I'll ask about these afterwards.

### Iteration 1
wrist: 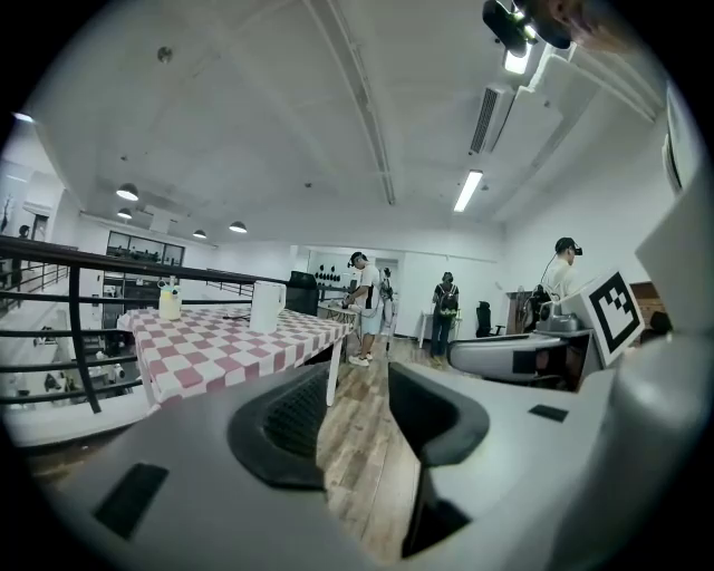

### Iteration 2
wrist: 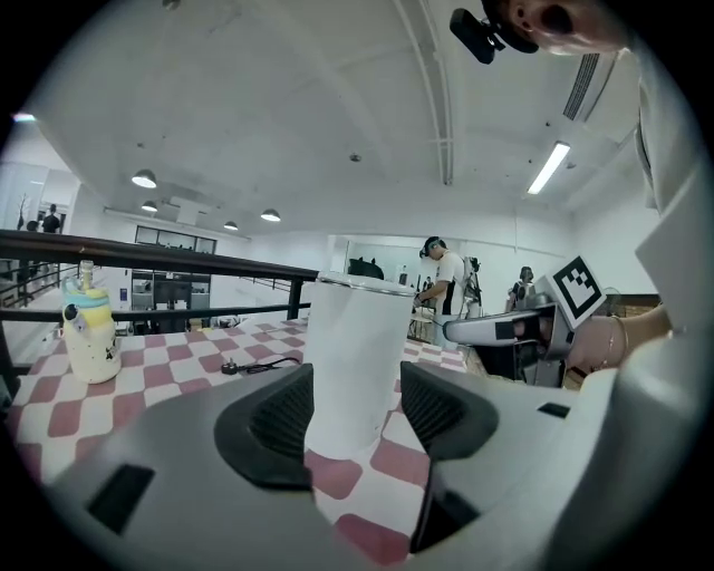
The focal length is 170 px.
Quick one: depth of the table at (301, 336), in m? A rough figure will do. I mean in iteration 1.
The range from the camera to the table at (301, 336) is 0.8 metres.
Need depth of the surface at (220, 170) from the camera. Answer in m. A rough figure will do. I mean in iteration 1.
The depth of the surface at (220, 170) is 3.0 metres.
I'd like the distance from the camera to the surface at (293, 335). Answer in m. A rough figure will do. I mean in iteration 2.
The surface at (293, 335) sits 0.6 metres from the camera.
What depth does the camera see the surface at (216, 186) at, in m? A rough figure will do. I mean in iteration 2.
The camera is separated from the surface at (216, 186) by 4.0 metres.
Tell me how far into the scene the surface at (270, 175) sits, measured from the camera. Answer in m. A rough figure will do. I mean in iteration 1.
The depth of the surface at (270, 175) is 3.5 metres.
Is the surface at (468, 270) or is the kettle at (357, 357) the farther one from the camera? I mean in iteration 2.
Depth comparison of the surface at (468, 270) and the kettle at (357, 357): the farther is the surface at (468, 270).
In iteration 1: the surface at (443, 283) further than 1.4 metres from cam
Yes
